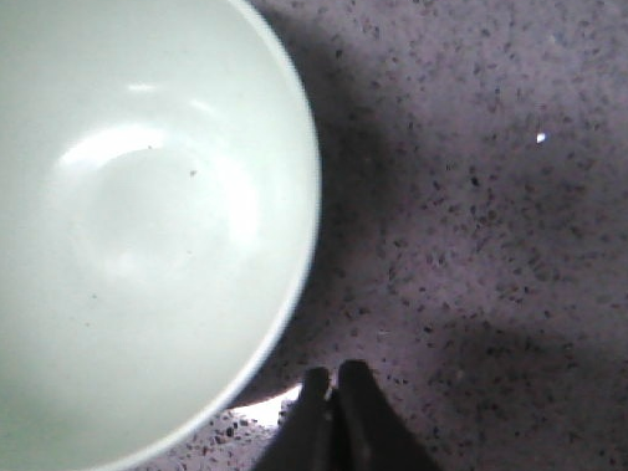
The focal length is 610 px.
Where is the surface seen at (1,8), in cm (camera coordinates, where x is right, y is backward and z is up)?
(-8.4, -17.0, 6.1)

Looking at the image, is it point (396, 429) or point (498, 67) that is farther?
point (498, 67)

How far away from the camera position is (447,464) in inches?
6.82

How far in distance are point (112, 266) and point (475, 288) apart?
0.11 meters

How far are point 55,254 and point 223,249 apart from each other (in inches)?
2.16

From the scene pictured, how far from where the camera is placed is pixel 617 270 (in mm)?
171

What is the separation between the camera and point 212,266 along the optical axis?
18.9 cm

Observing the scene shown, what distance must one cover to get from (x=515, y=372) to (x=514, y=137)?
0.07m

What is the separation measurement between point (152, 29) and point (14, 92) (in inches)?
1.97

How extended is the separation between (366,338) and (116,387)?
0.07 m

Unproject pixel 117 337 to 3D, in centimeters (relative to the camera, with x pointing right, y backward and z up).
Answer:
(-5.9, -18.7, -3.1)

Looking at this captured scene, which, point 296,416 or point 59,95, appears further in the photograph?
point 59,95

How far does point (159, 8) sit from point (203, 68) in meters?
0.02

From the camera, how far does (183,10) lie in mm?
160

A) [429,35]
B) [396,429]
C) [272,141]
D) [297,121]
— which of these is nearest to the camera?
[396,429]

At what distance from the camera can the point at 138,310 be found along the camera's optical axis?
190 millimetres

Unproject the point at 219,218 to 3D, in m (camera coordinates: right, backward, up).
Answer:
(-0.029, -0.191, 0.005)

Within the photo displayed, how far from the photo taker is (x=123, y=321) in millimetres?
189

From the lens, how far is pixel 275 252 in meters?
0.17

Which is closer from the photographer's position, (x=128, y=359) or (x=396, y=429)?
(x=396, y=429)

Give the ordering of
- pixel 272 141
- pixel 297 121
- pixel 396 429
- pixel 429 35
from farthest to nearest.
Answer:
pixel 429 35 → pixel 272 141 → pixel 297 121 → pixel 396 429

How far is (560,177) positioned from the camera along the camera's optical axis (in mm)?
178

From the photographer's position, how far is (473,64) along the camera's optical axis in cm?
18.8
